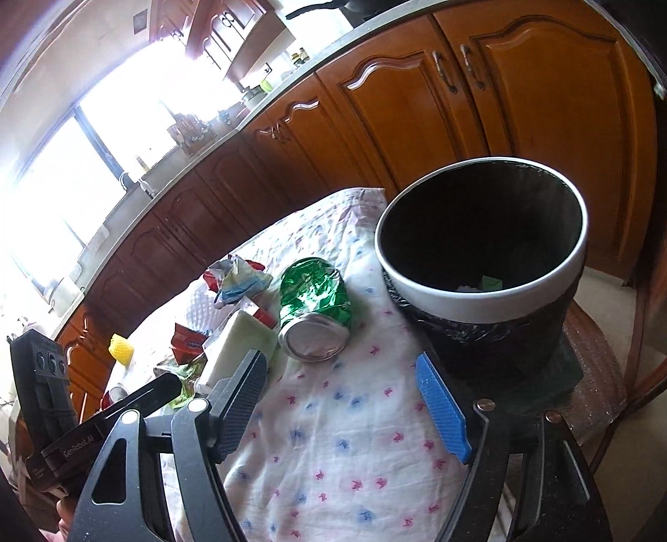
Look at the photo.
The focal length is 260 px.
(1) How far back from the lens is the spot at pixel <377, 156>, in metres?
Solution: Roughly 0.780 metres from the viewpoint.
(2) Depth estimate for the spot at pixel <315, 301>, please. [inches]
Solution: Somewhere near 8.1 inches.
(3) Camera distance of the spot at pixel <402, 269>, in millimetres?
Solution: Depth: 225 millimetres.
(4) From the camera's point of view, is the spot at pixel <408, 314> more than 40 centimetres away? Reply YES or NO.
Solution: NO
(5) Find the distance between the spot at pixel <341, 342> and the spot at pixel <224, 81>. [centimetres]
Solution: Somewhere around 231.8 centimetres.
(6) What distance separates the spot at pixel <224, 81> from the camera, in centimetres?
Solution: Around 144.1 centimetres.
